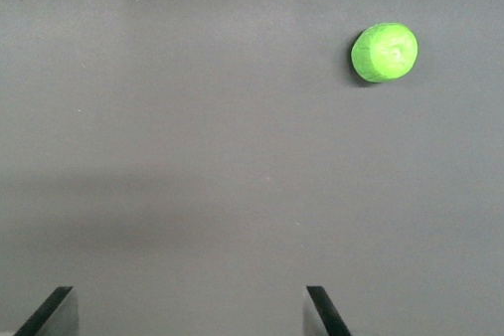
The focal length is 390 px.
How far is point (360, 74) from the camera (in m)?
0.504
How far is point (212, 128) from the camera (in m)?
0.549
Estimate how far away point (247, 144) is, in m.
0.554
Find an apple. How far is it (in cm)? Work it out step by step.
Position in the image: (385, 53)
Edge pixels: (384, 23), (384, 82)
Size in the image = 82 - 23 = 59 px
True size ≈ 7.0 cm
Depth = focal length * true size / size in the image = 390 * 7.0 / 59 = 46.3 cm
